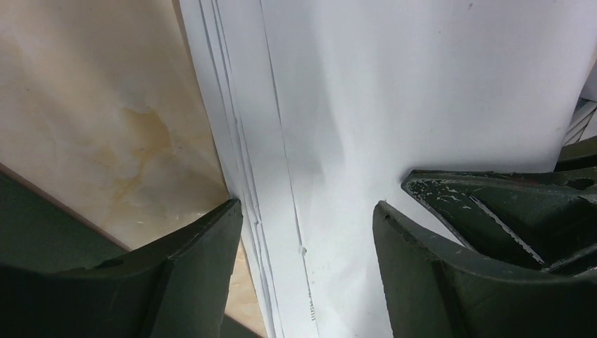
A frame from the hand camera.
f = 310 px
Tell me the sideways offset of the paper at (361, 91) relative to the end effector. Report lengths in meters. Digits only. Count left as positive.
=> -0.028
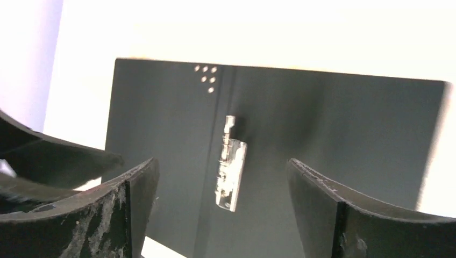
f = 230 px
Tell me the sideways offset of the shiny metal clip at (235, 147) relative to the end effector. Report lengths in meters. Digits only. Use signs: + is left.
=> -0.014
